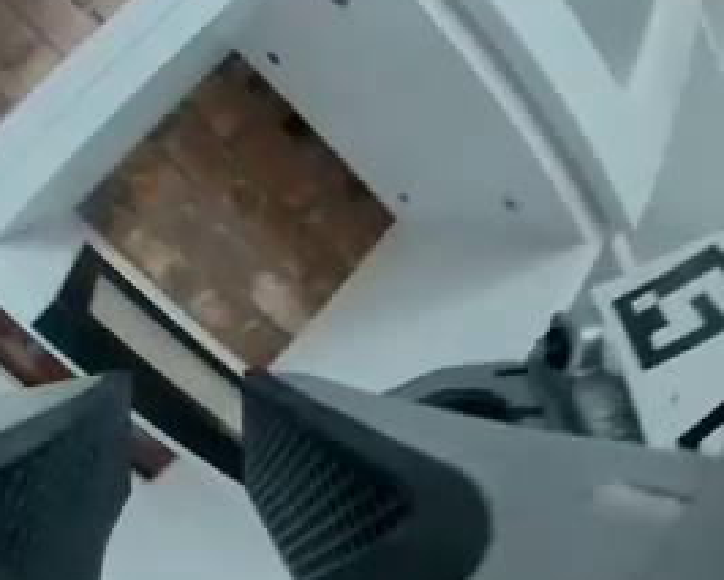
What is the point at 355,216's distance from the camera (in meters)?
0.540

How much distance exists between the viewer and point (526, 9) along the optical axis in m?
0.202

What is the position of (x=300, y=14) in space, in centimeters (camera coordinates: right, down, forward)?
(-3.0, -18.6, 24.3)

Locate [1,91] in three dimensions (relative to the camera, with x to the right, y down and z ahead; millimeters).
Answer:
(-375, -202, 285)

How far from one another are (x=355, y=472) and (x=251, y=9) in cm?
25.0

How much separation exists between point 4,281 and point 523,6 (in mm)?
290

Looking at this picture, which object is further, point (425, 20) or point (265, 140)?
point (265, 140)

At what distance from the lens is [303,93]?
34.9cm

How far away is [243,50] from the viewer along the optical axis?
33.2 cm

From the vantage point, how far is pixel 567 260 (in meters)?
0.289

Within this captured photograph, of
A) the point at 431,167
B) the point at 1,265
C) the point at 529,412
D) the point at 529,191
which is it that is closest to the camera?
the point at 1,265

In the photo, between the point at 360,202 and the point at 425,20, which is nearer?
the point at 425,20

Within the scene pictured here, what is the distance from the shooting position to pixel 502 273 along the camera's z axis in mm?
322

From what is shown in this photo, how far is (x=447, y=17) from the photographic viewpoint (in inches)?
7.73

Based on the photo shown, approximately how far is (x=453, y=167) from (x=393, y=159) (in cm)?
6.5

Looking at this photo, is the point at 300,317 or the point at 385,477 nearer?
the point at 385,477

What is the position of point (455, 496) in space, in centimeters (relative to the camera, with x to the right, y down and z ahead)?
(1.6, 3.3, 7.0)

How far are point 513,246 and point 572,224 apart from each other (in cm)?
5.5

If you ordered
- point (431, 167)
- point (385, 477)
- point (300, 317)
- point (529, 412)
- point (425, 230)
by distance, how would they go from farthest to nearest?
point (300, 317), point (425, 230), point (431, 167), point (529, 412), point (385, 477)

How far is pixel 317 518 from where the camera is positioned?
3.87 inches

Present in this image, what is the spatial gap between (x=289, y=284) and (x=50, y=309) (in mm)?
381

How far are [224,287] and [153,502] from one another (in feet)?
0.821

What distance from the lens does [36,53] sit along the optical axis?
0.293m
